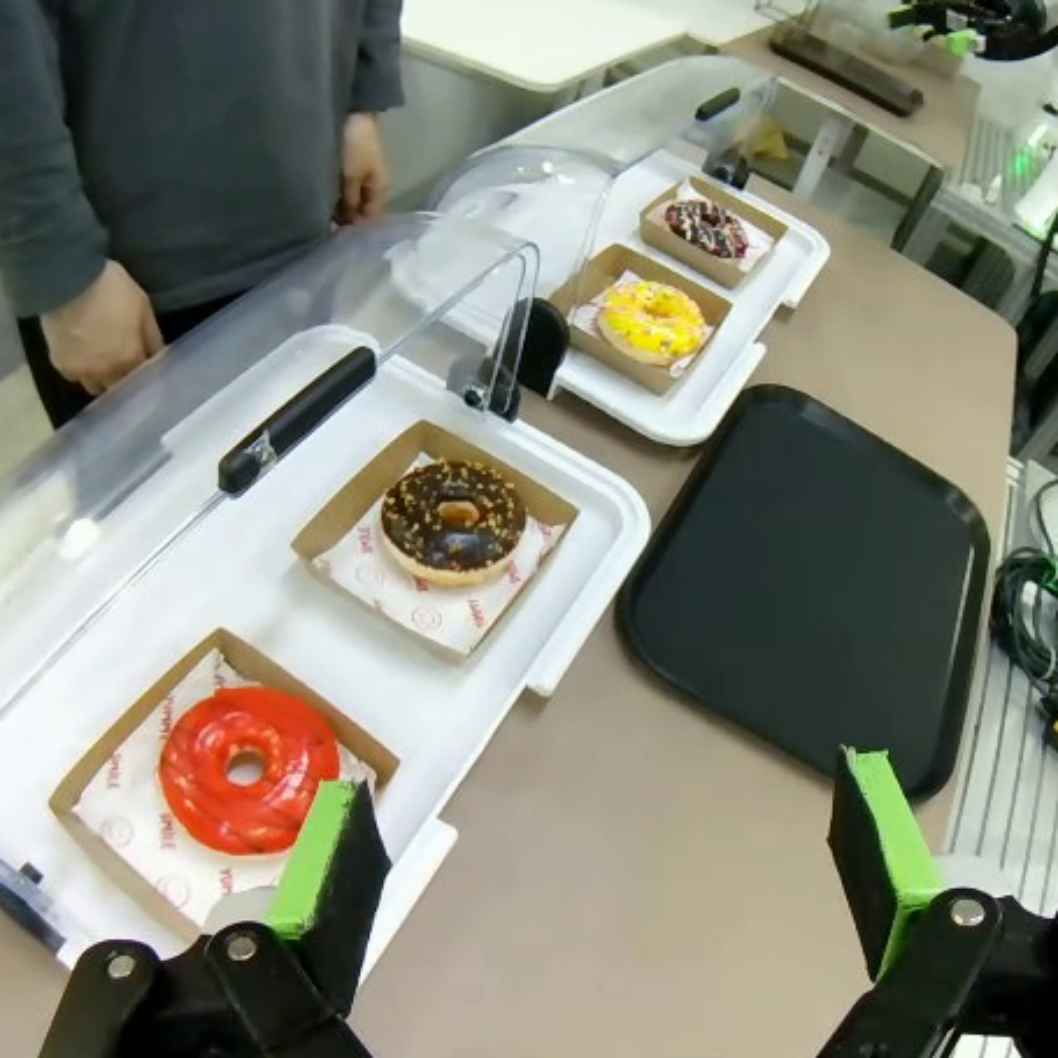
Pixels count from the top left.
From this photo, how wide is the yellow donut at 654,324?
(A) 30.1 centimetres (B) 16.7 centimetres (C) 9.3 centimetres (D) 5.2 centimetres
(C)

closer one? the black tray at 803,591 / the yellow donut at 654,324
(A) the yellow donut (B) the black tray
(B)

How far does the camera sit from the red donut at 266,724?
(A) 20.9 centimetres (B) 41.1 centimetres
(B)

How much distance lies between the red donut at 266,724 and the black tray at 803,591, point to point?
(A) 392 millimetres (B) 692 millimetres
(A)

